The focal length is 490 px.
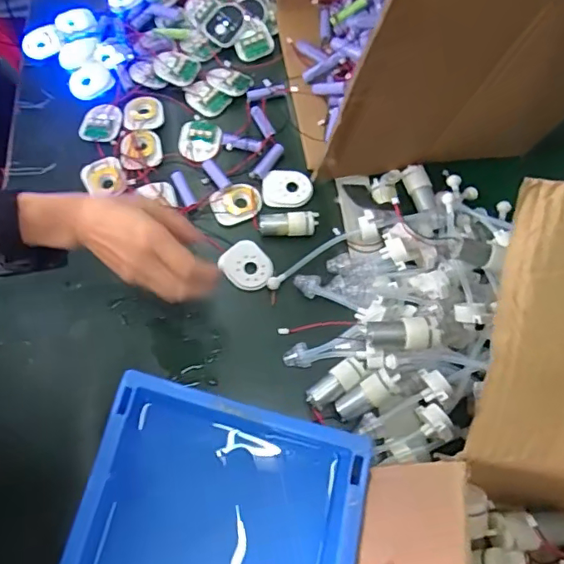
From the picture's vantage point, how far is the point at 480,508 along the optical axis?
409mm

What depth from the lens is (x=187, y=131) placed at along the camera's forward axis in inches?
23.70

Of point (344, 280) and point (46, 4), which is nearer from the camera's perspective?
point (344, 280)

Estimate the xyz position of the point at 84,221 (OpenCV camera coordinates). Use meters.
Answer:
(-0.175, -0.054, 0.409)

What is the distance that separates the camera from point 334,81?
0.61 meters

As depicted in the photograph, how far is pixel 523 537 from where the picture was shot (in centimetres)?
41.7

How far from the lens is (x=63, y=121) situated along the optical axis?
0.61m

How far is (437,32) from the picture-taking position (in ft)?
1.26

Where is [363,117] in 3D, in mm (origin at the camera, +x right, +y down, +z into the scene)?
(76, -161, 477)

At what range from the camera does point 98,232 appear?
1.353 feet

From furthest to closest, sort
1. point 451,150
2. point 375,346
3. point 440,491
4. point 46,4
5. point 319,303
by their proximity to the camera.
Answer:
point 46,4
point 451,150
point 319,303
point 375,346
point 440,491

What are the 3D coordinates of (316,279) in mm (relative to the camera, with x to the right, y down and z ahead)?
(33, -4, 524)

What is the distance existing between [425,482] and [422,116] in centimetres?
33.9

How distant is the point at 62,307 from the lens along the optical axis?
0.52 m

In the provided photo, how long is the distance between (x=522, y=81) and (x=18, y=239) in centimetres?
49.4

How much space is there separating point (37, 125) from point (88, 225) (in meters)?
0.31

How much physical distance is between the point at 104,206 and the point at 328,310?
253 millimetres

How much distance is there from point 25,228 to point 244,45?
0.42m

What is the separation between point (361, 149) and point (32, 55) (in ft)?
1.69

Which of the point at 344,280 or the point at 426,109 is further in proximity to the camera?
the point at 344,280

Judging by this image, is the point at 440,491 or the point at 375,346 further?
the point at 375,346

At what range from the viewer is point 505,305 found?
1.083 ft

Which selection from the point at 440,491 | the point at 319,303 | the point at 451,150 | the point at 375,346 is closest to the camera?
the point at 440,491
